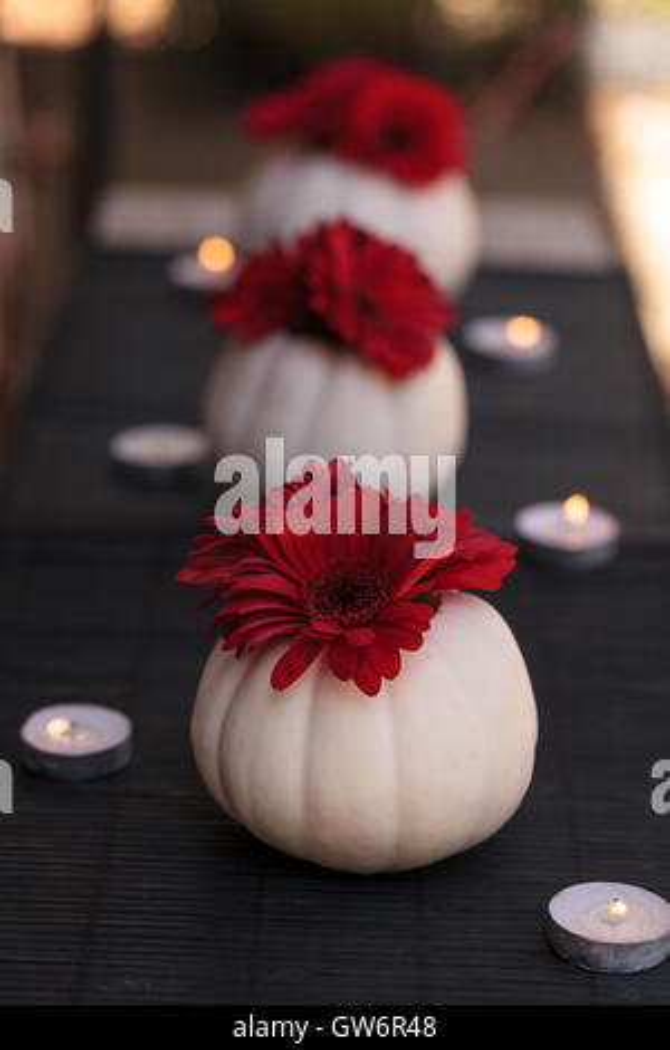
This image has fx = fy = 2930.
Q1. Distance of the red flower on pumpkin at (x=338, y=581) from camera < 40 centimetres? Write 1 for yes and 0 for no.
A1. 0

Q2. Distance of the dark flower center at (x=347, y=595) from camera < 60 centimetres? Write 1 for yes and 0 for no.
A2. 0

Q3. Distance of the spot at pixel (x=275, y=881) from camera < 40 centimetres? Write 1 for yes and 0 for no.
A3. 0

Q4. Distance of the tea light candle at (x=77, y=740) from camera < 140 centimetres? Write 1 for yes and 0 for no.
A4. 1

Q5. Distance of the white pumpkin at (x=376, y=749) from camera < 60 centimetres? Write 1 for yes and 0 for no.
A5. 0

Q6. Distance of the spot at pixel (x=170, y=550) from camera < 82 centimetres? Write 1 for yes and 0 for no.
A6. 0

